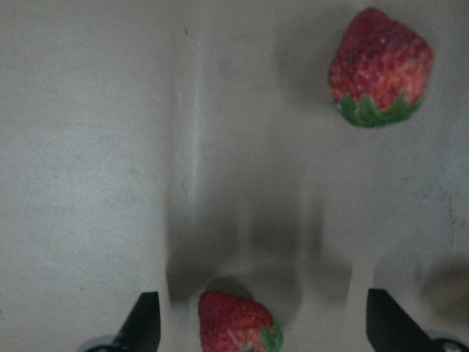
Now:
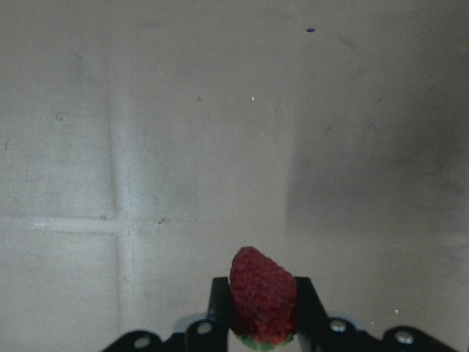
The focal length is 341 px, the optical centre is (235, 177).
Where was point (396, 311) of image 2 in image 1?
out of view
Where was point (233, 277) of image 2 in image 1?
moved
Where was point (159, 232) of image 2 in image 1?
out of view
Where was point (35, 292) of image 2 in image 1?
[24, 64]
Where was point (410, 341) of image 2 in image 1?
on the gripper
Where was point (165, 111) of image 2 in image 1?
out of view
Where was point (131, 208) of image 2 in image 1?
out of view
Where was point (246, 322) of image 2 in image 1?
moved
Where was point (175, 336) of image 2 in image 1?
on the gripper
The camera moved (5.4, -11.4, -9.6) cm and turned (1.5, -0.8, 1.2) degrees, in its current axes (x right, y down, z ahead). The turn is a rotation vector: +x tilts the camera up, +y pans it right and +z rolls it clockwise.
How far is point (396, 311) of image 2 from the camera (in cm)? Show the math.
Match in image 1: out of view, so can't triangulate
Estimated depth ≈ 22.3 cm
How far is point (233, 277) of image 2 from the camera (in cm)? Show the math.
Match in image 1: it moved, so can't triangulate
Estimated depth ≈ 14.5 cm
